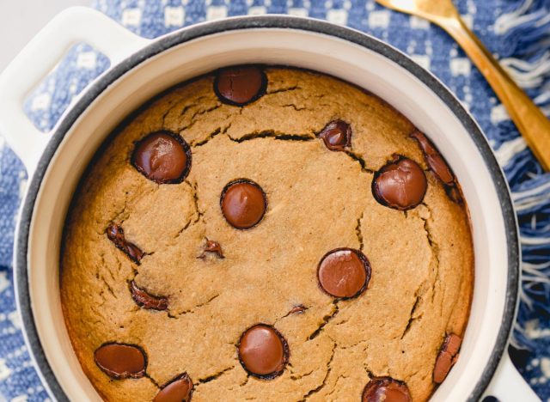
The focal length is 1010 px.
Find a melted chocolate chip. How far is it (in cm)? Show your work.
Pixel: (162, 157)
Edges: (134, 151), (190, 163)
Apparent span = √((190 - 134)² + (163 - 151)²) = 57 px
Actual span ≈ 1.3 cm
Distance from the camera = focal length · actual span / apparent span = 1010 · 1.3 / 57 = 23.0 cm
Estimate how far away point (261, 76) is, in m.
0.23
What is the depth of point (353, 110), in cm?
23.4
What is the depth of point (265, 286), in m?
0.23
